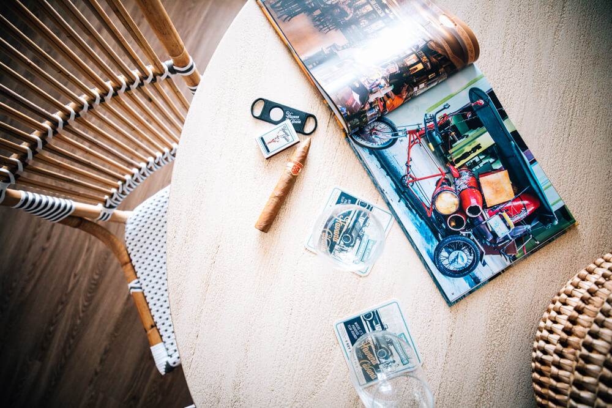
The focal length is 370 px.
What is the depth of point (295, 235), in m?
0.476
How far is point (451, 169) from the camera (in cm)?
47.3
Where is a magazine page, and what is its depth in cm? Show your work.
Location: (462, 183)
Endpoints: (413, 99), (510, 264)
Span in the image = √((510 − 413)² + (264 − 99)²) = 191 px
Actual span ≈ 24.7 cm
Distance from the camera = focal length × actual span ÷ span in the image = 370 × 24.7 ÷ 191 = 47.8 cm
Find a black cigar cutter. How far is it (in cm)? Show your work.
Location: (286, 115)
Endpoints: (251, 104), (316, 125)
Span in the image = √((316 − 251)² + (125 − 104)²) = 68 px
Actual span ≈ 9.2 cm
Distance from the camera = focal length × actual span ÷ span in the image = 370 × 9.2 ÷ 68 = 50.1 cm
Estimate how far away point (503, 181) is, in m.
0.470
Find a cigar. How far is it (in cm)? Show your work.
Location: (283, 186)
Endpoints: (260, 230), (309, 137)
Span in the image = √((309 − 260)² + (230 − 137)²) = 105 px
Actual span ≈ 13.5 cm
Distance from the camera = focal length × actual span ÷ span in the image = 370 × 13.5 ÷ 105 = 47.6 cm
